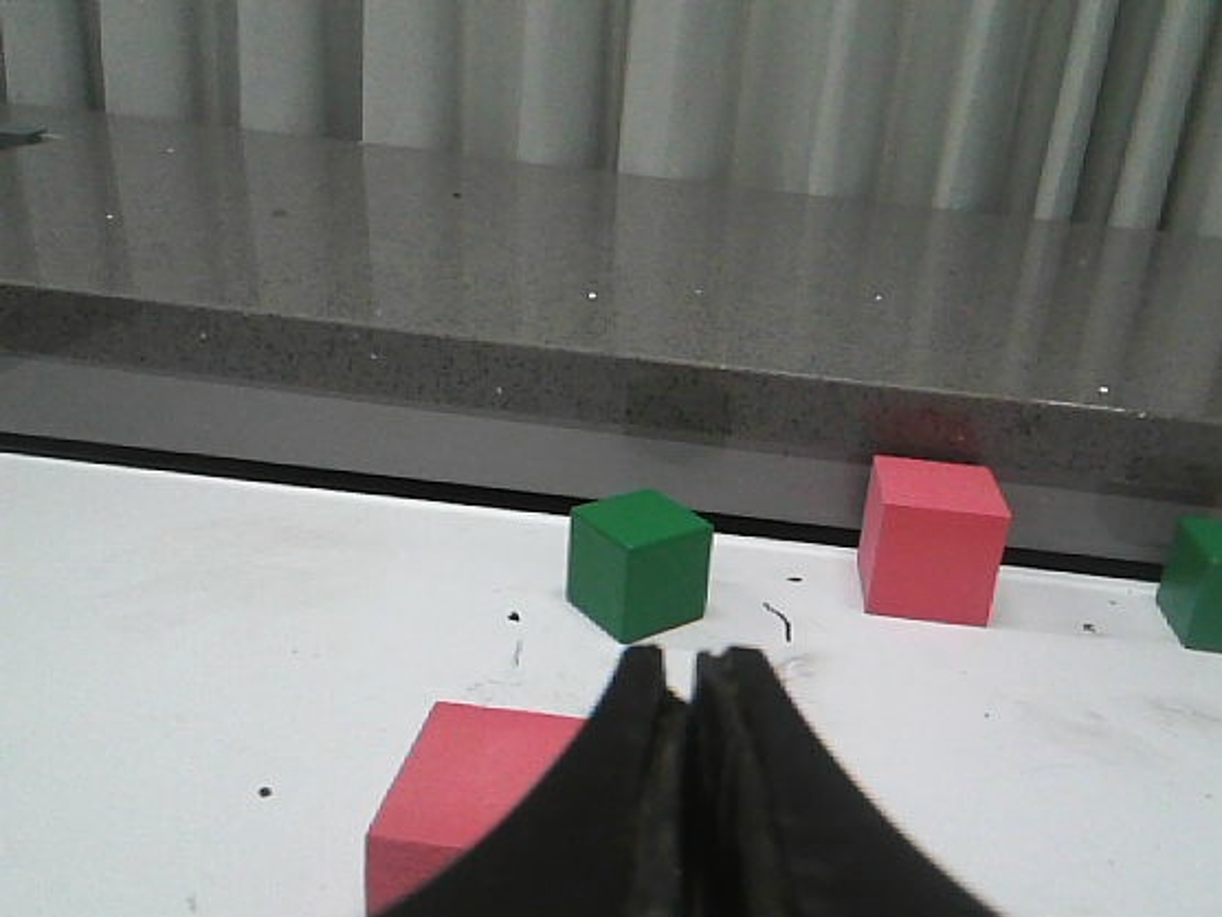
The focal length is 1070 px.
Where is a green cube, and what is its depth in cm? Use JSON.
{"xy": [640, 561], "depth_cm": 47.0}
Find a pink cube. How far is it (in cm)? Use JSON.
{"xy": [451, 799], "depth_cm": 29.4}
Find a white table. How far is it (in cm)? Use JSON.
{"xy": [179, 663], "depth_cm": 44.0}
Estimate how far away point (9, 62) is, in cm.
117.1
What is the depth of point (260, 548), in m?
0.532
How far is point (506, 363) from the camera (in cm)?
56.8
